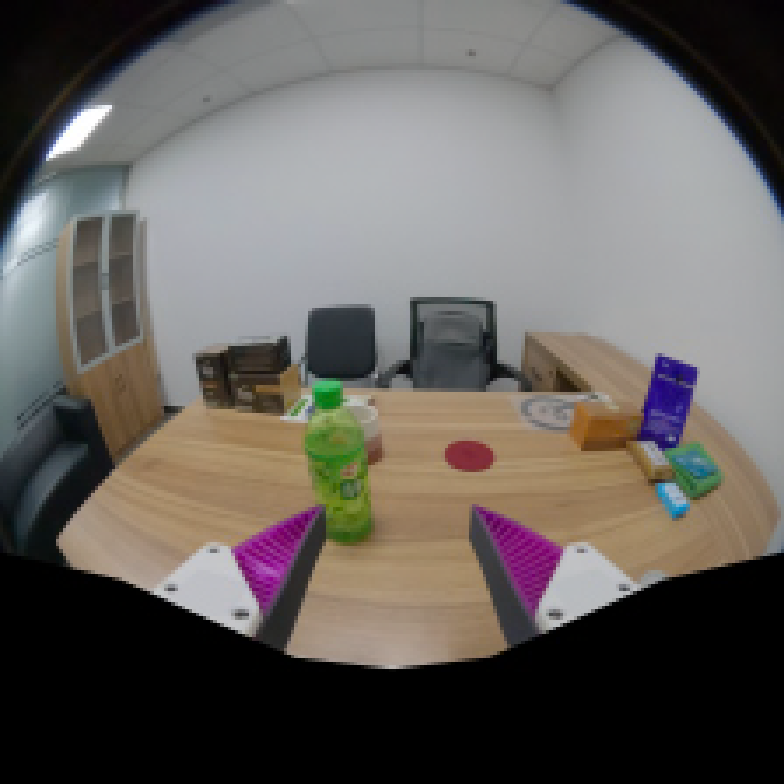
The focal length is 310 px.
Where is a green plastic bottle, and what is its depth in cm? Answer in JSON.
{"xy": [334, 435], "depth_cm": 28.5}
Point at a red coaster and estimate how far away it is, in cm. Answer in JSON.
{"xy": [463, 456], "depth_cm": 50.6}
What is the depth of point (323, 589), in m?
0.276
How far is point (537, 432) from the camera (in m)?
0.564
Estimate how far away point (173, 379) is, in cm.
206.0
